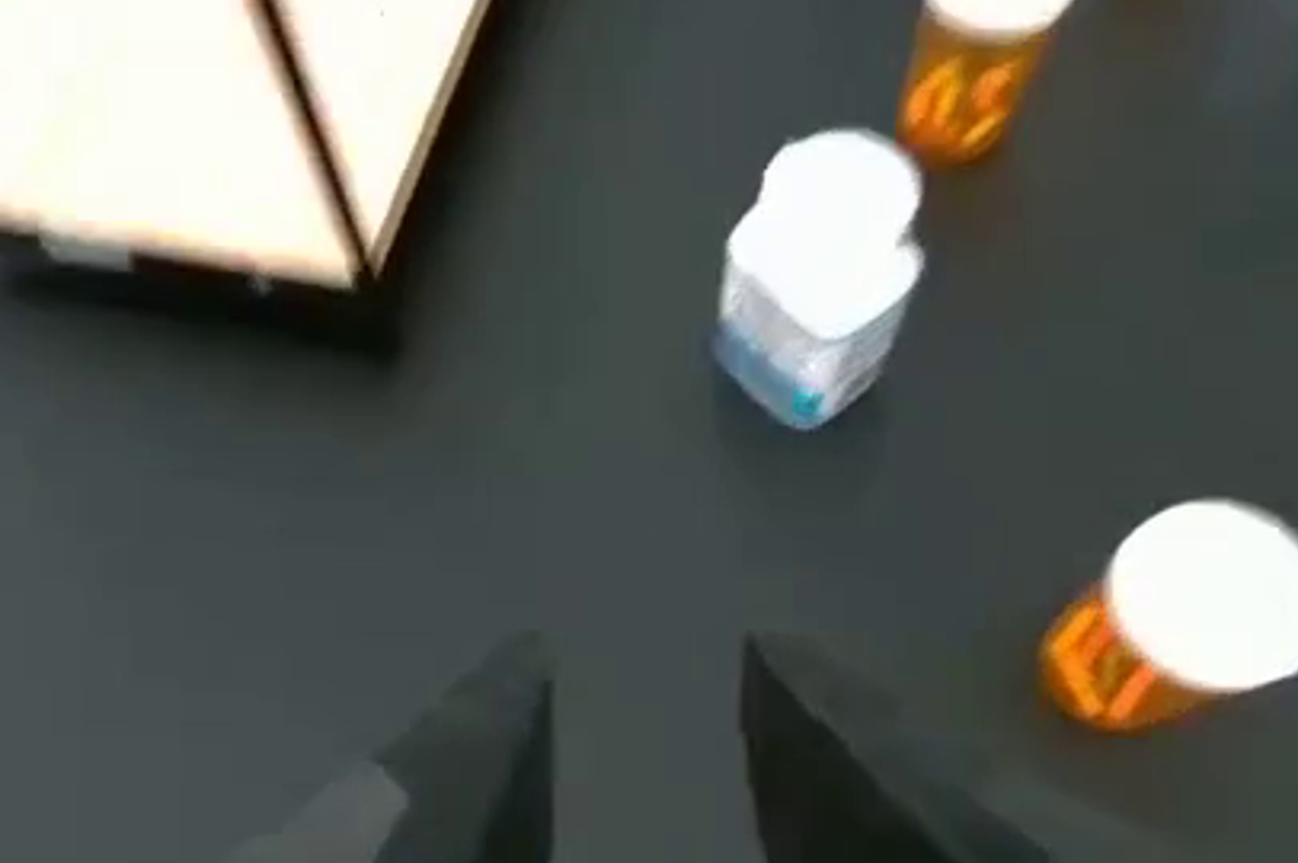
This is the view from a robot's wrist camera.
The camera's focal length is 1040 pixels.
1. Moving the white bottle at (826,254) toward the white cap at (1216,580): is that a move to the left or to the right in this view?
right
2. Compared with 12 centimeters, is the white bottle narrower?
yep
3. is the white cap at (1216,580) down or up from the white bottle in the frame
down
